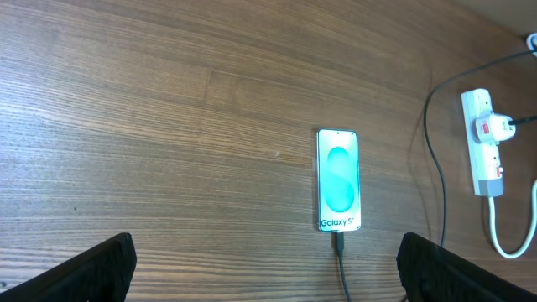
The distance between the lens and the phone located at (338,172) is 393 millimeters.
